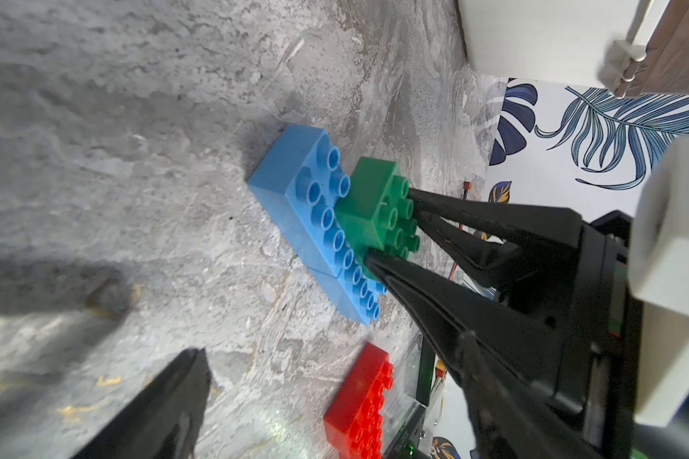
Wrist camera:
- With a gradient filter shading the upper part of the frame, which of the green brick @ (374, 211) or the scattered lego @ (351, 419) receives heavier shading?
- The green brick.
- Making a collage where they overlap and the real depth order is kept, which of the green brick @ (374, 211) or the scattered lego @ (351, 419) goes in front?
- The green brick.
